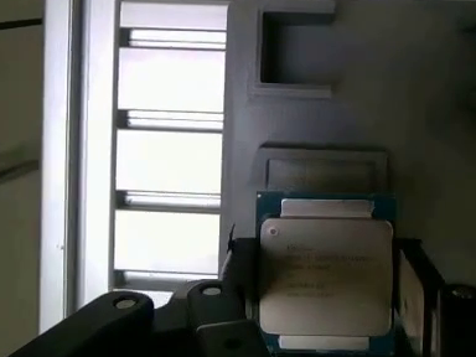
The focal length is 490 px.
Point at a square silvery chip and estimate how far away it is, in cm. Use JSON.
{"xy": [326, 270], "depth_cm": 15.4}
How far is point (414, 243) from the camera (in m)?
0.157
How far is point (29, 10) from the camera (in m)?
1.063
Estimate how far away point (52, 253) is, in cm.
24.0
